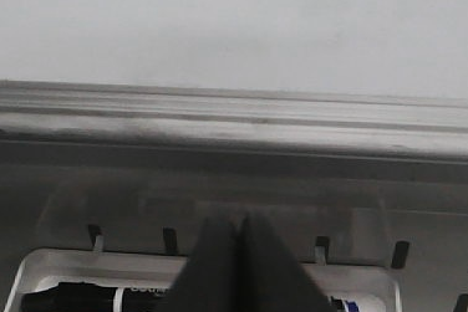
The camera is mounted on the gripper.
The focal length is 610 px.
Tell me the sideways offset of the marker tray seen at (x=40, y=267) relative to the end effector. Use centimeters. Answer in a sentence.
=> Taken left-right from the claw, the marker tray seen at (x=40, y=267) is located 10.8 centimeters left.
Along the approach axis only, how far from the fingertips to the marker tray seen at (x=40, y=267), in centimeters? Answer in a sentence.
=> Moving straight along its axis, the tool tip reaches the level of the marker tray seen at (x=40, y=267) after 18.3 centimeters.
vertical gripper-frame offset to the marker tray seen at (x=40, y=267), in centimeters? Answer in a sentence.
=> Measured in the wrist cam image, the marker tray seen at (x=40, y=267)'s vertical distance from the end effector's aim line is 13.6 centimeters down.
